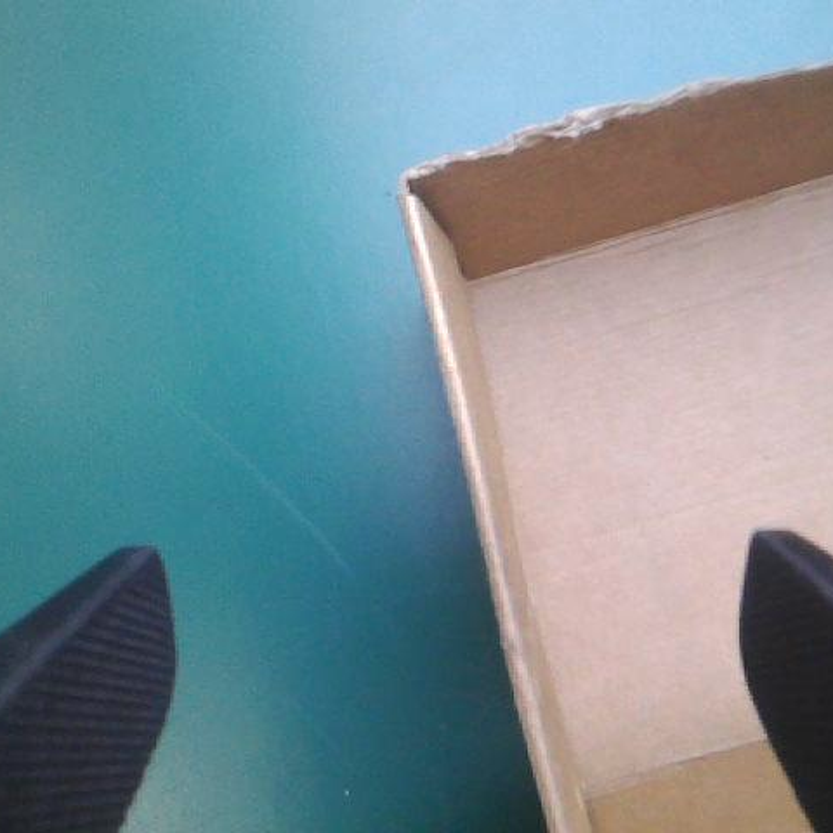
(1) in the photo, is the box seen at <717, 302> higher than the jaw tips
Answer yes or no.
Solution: Yes
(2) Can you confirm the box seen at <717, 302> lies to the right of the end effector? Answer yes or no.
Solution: Yes
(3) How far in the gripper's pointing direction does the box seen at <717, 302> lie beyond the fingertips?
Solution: 18.8 centimetres
